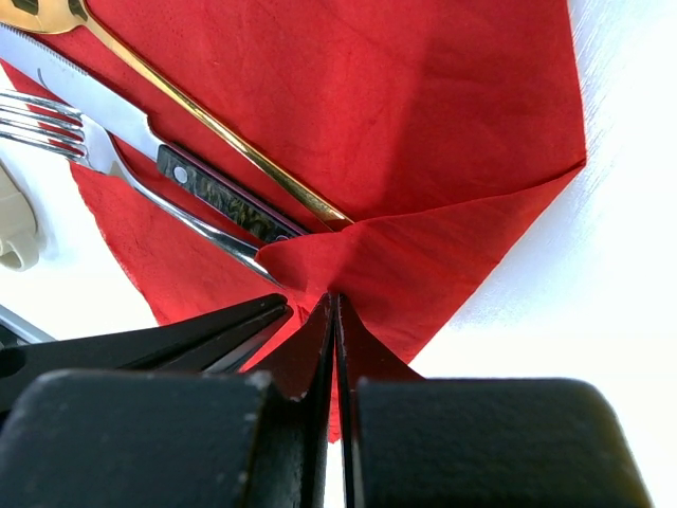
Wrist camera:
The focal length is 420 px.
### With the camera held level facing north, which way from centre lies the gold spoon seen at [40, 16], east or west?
west

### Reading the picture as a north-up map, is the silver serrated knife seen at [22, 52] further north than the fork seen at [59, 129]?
yes

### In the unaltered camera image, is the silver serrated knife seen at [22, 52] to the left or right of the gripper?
left

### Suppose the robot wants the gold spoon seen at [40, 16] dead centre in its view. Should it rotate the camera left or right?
left

